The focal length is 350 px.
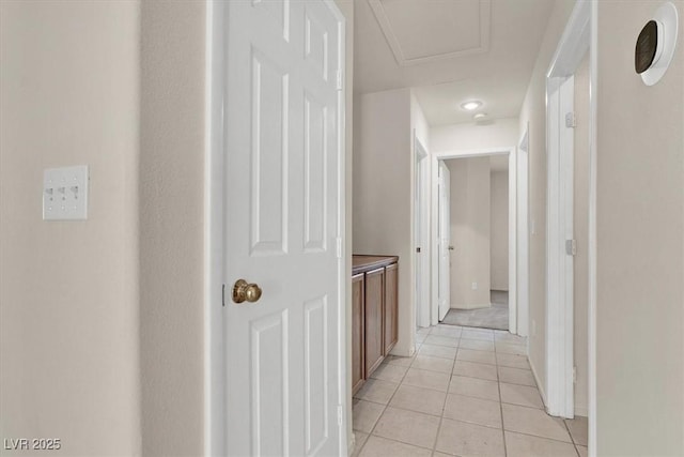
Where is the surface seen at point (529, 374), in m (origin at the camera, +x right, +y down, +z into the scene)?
(1.51, 1.17, 2.84)

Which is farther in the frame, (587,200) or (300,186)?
(587,200)

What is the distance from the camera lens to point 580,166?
84.8 inches

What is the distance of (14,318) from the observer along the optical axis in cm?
82

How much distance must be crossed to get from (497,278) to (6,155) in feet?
24.6

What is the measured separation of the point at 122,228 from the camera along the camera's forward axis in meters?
0.67

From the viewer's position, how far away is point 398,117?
3.32 metres

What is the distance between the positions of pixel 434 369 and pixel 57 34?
9.92ft

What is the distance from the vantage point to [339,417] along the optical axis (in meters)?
1.60

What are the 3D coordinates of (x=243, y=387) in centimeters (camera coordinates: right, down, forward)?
(-28, 44, 99)

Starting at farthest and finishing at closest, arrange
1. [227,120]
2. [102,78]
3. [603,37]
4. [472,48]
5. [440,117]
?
[440,117], [472,48], [603,37], [227,120], [102,78]

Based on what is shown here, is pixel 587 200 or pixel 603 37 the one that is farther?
pixel 587 200

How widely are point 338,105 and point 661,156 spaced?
3.89 ft

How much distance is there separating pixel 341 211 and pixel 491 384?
76.3 inches

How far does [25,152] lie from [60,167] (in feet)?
0.51

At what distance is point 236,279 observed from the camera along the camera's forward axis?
949 mm

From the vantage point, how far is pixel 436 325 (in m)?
4.34

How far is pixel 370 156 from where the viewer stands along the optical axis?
3410 mm

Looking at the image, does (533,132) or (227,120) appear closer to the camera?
(227,120)

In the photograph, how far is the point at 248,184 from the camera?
1011mm

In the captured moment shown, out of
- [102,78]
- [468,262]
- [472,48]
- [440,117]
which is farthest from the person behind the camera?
[468,262]

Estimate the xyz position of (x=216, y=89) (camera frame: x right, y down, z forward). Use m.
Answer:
(-0.31, -0.34, 0.86)

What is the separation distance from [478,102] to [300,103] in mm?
2850
